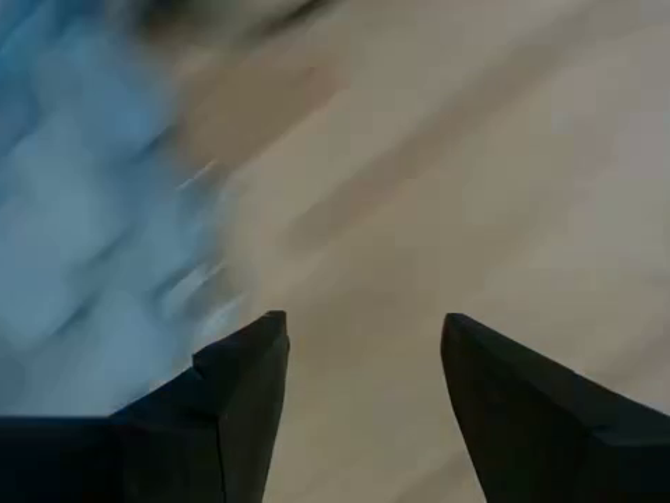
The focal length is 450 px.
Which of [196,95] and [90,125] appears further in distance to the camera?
[196,95]

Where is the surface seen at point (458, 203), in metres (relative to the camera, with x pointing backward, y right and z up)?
(-0.173, 0.046, 0.018)

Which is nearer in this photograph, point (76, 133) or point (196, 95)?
point (76, 133)

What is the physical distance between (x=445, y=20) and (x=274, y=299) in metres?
0.128

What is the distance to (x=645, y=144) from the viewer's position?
0.560ft

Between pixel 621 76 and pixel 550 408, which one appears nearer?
pixel 550 408

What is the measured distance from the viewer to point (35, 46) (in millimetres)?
163

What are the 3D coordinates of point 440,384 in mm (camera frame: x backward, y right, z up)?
(-169, 39, -49)

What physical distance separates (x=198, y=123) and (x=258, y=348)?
0.425 ft

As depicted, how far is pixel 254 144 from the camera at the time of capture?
0.592ft

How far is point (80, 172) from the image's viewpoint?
16.0 cm

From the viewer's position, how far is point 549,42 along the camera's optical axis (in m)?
0.176

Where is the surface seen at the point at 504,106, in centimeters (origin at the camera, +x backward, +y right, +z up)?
(-17.5, 6.4, 5.5)

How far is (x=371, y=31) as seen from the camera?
0.181 m

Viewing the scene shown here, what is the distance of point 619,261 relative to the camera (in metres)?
0.168

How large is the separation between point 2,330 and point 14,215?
42mm

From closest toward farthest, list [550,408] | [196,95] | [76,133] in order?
[550,408] < [76,133] < [196,95]

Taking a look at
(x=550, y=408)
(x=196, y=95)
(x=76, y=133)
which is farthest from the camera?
(x=196, y=95)

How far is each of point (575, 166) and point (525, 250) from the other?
36 mm

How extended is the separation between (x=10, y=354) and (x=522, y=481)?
0.176 meters

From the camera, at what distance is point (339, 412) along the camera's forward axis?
170 millimetres

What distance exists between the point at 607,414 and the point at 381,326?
111mm

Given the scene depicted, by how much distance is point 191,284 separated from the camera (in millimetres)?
175
